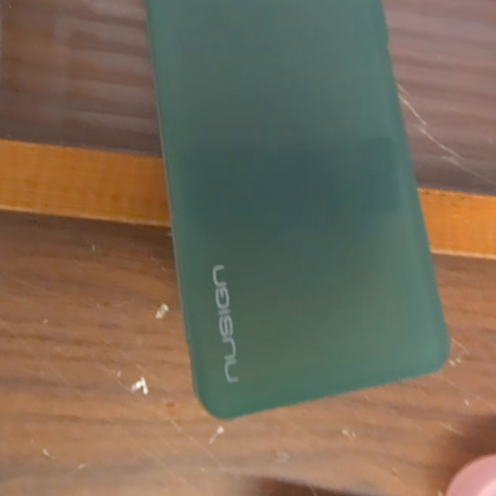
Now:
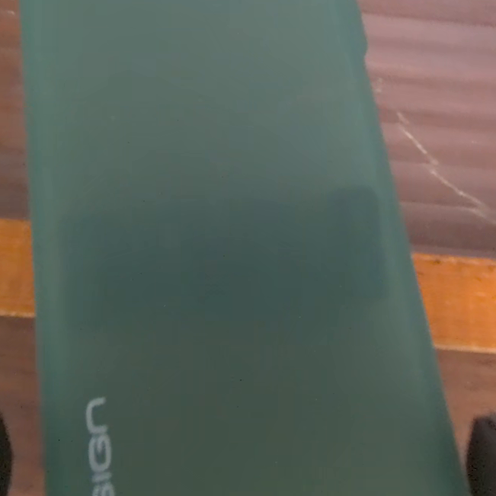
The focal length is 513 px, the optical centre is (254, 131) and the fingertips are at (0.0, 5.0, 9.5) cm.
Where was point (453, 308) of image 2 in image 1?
[436, 225]
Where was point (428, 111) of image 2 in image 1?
[420, 85]
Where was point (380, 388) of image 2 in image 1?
[393, 266]
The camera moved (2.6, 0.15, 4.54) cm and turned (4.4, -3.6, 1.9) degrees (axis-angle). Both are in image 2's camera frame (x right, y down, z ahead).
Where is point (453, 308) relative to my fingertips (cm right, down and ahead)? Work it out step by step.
Match in image 1: (436, 225)
Lens distortion: small
Corrected for the turn = (436, 225) rotated by (-4.4, 3.6, -1.9) degrees = (481, 262)
Parallax in y = 262 - 308 = -46 px
Pixels from centre = 262 - 131 = 131 px
Depth = (focal length * move down - pixels from centre * move ahead) / parallax = (513 * 0.15 - 131 * 4.54) / (-46) = (76.95 - 594.74) / (-46) = -517.79 / (-46) = 11.3 cm
Right of the camera ~ 4.4 cm
Down from the camera ~ 3.6 cm
From the fingertips = (right, down, depth) - fingertips = (4.4, 3.6, 11.3) - (0.0, 5.0, 9.5) = (4.4, -1.4, 1.8) cm
Would the fingertips close on that exact spot? no
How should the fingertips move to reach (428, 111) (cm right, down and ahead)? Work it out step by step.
Match in image 1: (420, 85)
Lens distortion: small
Corrected for the turn = (420, 85) rotated by (-4.4, 3.6, -1.9) degrees = (455, 118)
Parallax in x = 455 - 428 = 27 px
Pixels from centre = 455 - 254 = 201 px
Depth = (focal length * move right - pixels from centre * move ahead) / parallax = (513 * 2.6 - 201 * 4.54) / 27 = (1333.8 - 912.54) / 27 = 421.26 / 27 = 15.6 cm
Right of the camera = (x - centre x) * depth / focal length = (428 - 254) * 15.6 / 513 = 5.3 cm
Down from the camera = (y - centre y) * depth / focal length = (111 - 131) * 15.6 / 513 = -0.6 cm
From the fingertips = (right, down, depth) - fingertips = (5.3, -0.6, 15.6) - (0.0, 5.0, 9.5) = (5.3, -5.6, 6.1) cm
Would the fingertips close on that exact spot? no
